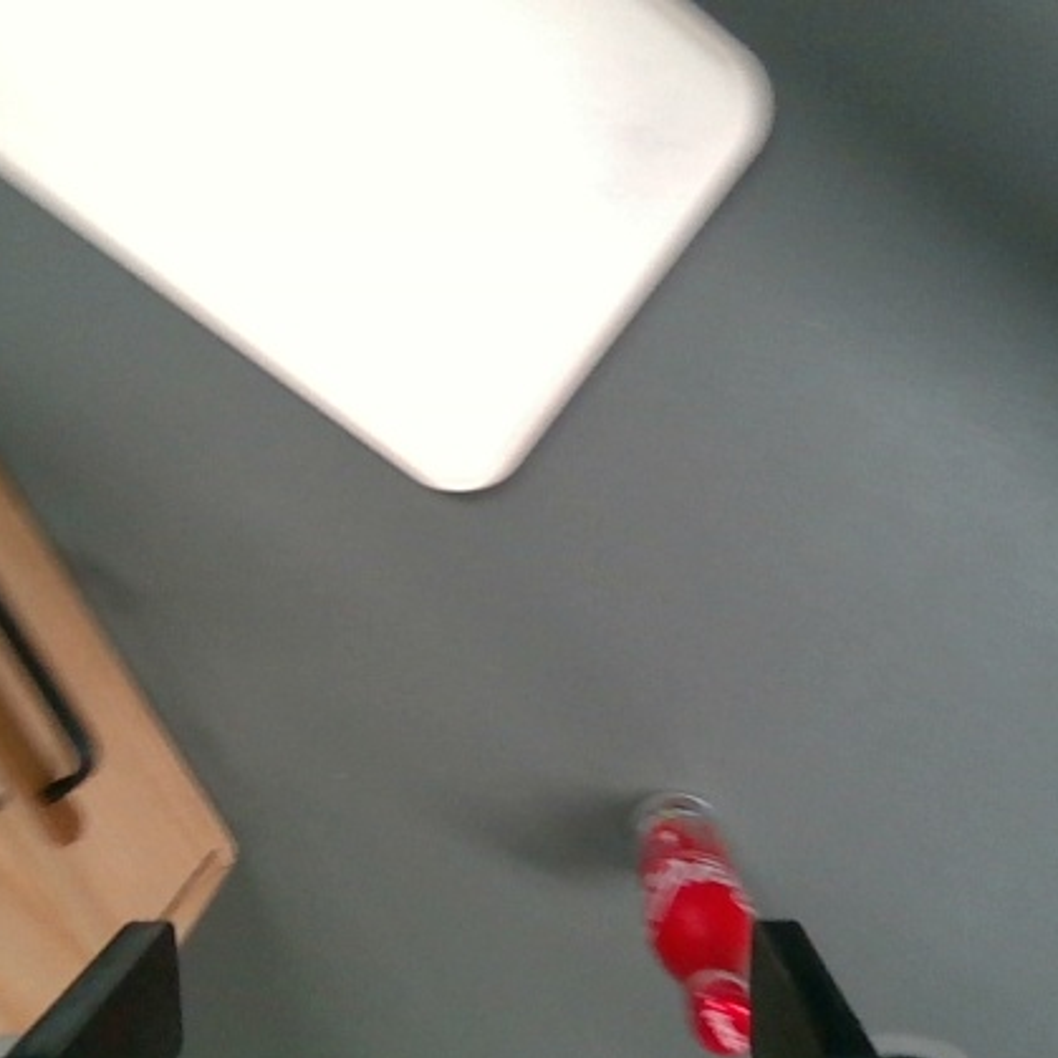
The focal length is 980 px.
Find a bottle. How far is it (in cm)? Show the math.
Position in the image: (695, 907)
Edge pixels: (646, 930), (754, 917)
Span in the image = √((754 − 646)² + (930 − 917)²) = 109 px
Real span ≈ 5.1 cm
Depth = focal length × real span ÷ span in the image = 980 × 5.1 ÷ 109 = 45.9 cm
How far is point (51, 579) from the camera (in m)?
0.549
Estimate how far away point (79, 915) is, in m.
0.447
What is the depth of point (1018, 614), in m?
0.554
